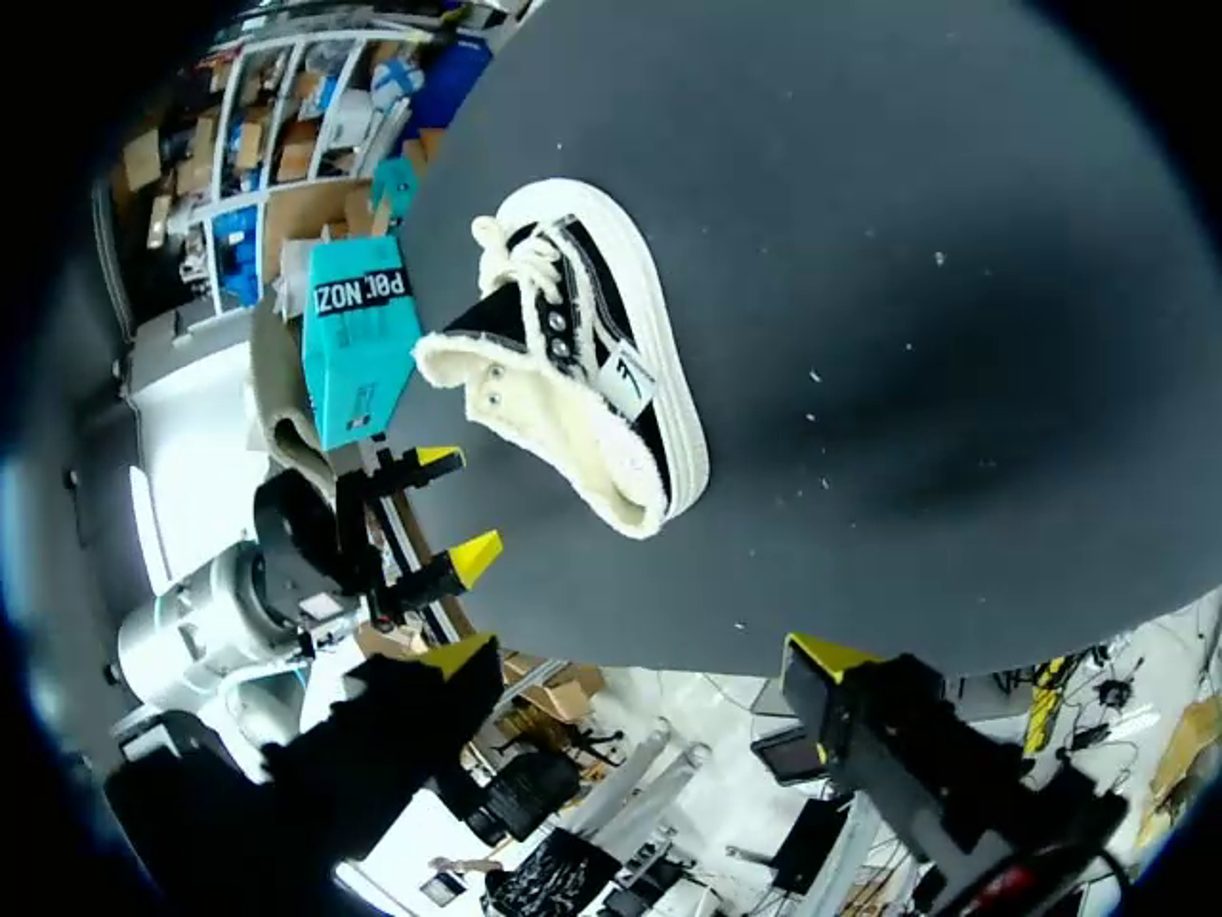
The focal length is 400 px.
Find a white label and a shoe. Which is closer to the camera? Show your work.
White label: at (625, 381), depth ≈ 21.2 cm
Shoe: at (562, 358), depth ≈ 18.9 cm
Compare the depths: 18.9 < 21.2
Answer: shoe
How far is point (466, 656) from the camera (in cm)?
8.4
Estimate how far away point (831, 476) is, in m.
0.21
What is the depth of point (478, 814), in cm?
167.6
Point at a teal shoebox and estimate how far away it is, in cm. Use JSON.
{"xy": [363, 325], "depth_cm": 40.2}
